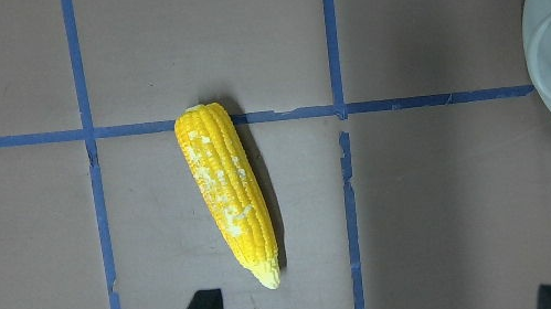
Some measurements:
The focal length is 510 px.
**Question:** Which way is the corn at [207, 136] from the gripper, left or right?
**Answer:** left

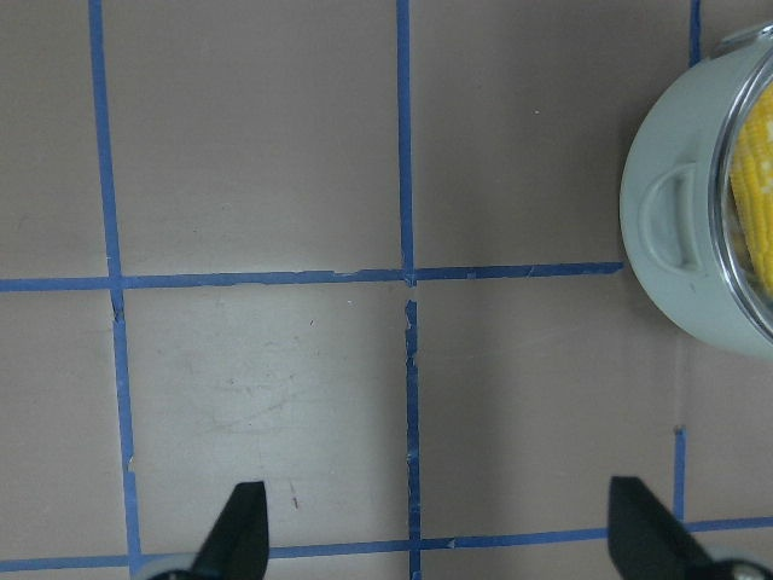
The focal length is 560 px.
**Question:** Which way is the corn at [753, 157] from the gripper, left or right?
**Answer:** right

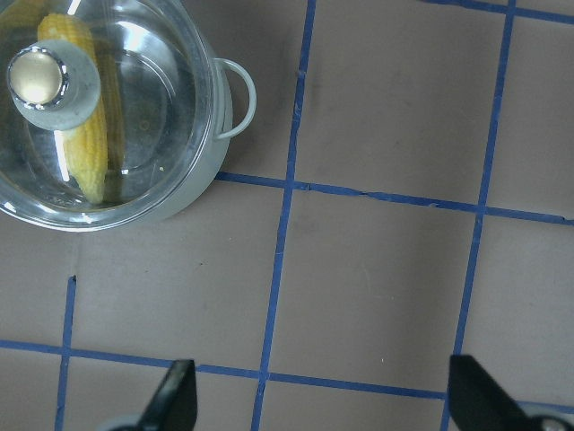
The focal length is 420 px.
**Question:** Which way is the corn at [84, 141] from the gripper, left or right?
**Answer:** left

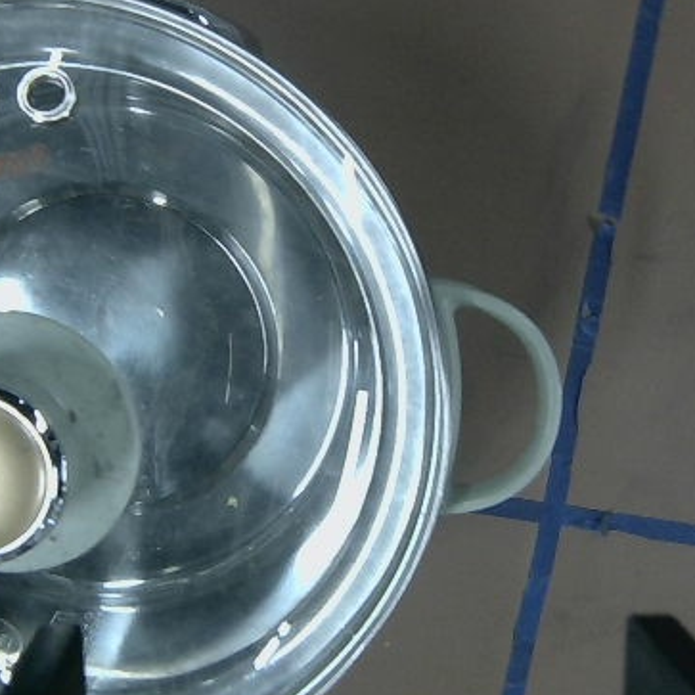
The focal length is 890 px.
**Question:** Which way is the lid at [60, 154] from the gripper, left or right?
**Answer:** left

